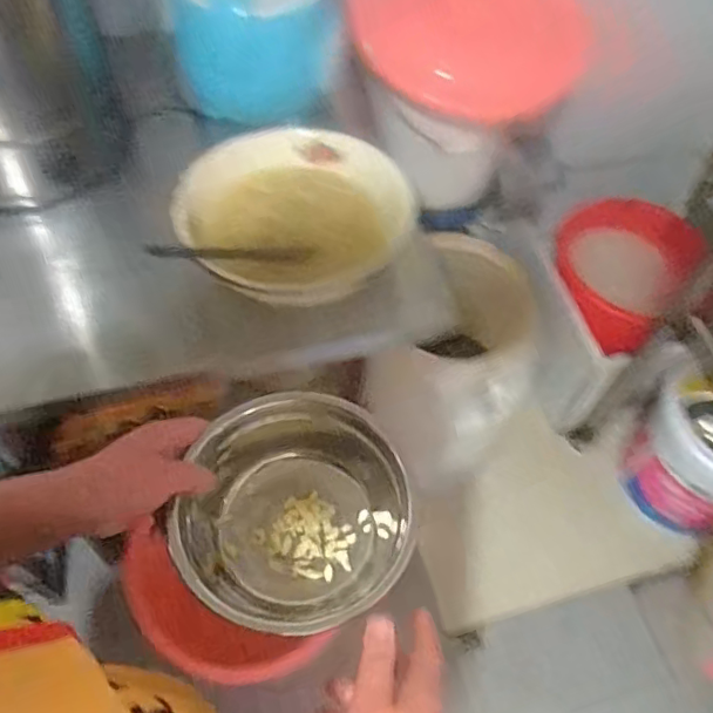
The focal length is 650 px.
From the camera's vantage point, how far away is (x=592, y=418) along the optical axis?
152.8 cm

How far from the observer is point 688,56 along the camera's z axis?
60.43 inches

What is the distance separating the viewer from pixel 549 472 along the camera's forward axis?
1.603m

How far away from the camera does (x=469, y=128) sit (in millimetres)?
1134

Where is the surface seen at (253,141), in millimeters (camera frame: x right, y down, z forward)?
(-134, -282, 857)

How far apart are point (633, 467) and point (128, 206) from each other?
3.924 ft

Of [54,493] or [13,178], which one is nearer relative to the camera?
[54,493]

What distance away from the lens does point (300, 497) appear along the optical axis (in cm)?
58.1

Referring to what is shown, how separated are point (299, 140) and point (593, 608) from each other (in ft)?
4.047

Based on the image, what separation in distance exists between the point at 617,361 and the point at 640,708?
74.0 centimetres

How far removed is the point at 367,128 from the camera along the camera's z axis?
1.067 meters

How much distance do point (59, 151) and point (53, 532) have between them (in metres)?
0.575

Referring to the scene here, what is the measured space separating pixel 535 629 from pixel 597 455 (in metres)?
0.436

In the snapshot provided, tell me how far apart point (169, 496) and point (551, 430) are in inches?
49.21

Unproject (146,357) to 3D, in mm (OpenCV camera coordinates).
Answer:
(-258, 1, 802)

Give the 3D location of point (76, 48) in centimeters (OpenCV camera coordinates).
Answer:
(-34.8, -38.3, 81.5)

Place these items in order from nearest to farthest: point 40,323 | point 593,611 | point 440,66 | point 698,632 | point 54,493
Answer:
1. point 54,493
2. point 40,323
3. point 440,66
4. point 698,632
5. point 593,611

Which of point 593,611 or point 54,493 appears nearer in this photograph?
point 54,493

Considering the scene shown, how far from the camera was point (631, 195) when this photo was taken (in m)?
1.749

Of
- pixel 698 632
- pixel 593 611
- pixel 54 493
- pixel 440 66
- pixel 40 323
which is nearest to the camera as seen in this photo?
pixel 54 493

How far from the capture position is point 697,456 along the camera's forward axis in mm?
1381

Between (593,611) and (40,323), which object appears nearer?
(40,323)

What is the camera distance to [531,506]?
5.315ft
